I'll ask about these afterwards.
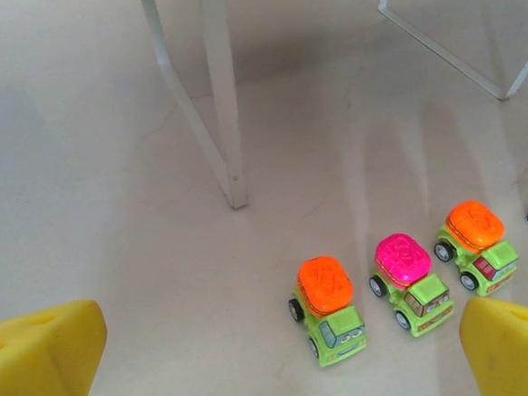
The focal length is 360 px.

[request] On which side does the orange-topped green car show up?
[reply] right
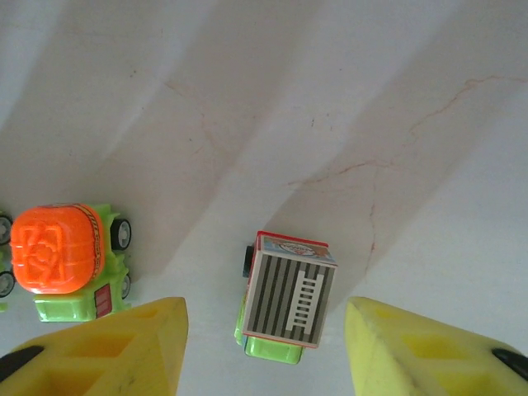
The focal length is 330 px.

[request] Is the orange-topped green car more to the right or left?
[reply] left
